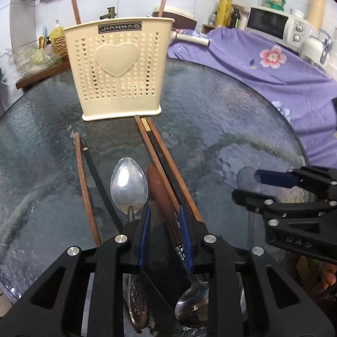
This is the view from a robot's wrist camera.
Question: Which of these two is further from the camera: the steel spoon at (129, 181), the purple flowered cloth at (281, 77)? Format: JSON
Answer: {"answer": "purple flowered cloth"}

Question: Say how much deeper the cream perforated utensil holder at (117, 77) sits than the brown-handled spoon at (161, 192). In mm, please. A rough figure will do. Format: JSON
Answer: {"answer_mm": 31}

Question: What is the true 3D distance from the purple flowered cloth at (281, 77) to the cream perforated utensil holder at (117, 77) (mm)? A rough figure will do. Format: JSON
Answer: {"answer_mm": 774}

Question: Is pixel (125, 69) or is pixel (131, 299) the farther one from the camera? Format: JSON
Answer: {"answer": "pixel (125, 69)"}

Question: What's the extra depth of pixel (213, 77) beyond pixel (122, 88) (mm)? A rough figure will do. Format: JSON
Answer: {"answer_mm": 227}

